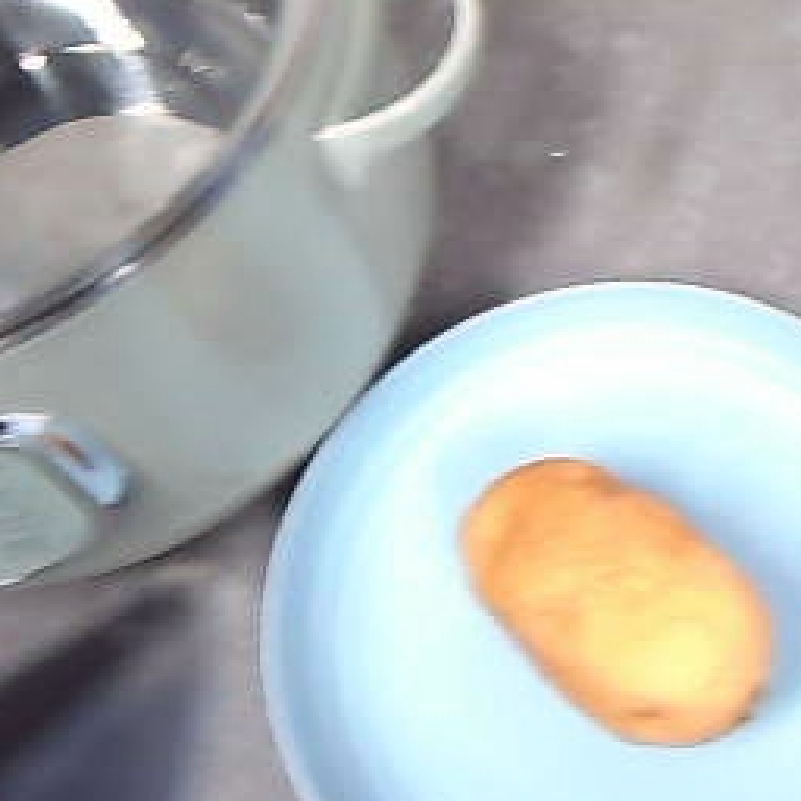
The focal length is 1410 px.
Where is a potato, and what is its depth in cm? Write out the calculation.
Location: (636, 614)
Opposite edges: (499, 479), (741, 720)
Span in pixels = √((741 - 499)² + (720 - 479)²) = 342 px
True span ≈ 8.9 cm
Distance from the camera = focal length · true span / span in pixels = 1410 · 8.9 / 342 = 36.7 cm
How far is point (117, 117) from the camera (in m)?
0.504
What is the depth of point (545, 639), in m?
0.358
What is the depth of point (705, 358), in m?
0.434
